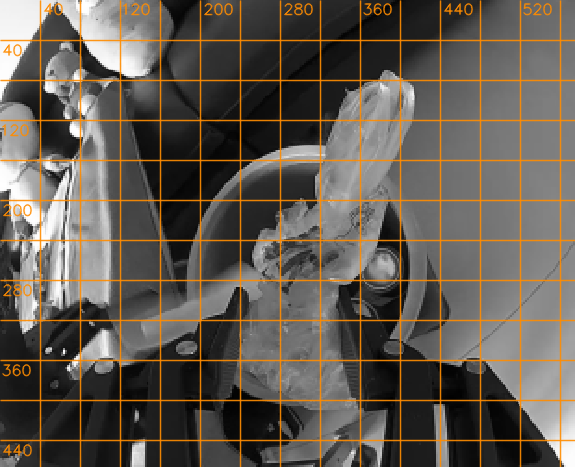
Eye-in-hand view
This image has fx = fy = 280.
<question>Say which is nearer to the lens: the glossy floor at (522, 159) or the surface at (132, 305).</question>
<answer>The surface at (132, 305).</answer>
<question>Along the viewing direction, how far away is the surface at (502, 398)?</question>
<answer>4.8 cm.</answer>
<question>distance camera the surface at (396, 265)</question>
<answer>29.7 cm.</answer>
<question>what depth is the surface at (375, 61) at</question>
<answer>56.4 cm.</answer>
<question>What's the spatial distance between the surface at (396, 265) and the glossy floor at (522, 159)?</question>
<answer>51.2 cm.</answer>
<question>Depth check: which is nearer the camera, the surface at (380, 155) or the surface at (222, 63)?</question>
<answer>The surface at (380, 155).</answer>
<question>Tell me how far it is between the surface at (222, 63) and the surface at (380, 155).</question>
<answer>47.9 cm.</answer>
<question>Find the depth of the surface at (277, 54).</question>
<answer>43.8 cm.</answer>
